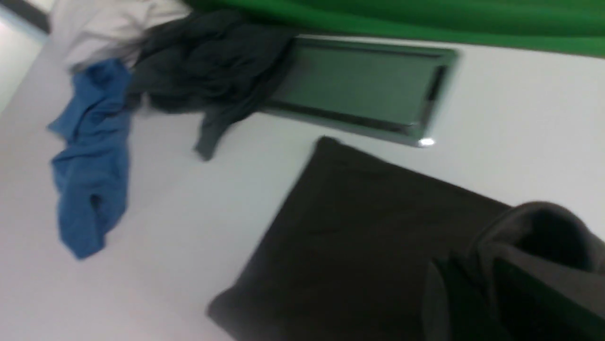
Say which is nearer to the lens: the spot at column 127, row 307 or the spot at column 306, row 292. The spot at column 306, row 292
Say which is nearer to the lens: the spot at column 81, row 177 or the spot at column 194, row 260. The spot at column 194, row 260
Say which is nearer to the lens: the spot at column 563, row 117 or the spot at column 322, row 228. The spot at column 563, row 117
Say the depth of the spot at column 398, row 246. About 395 mm
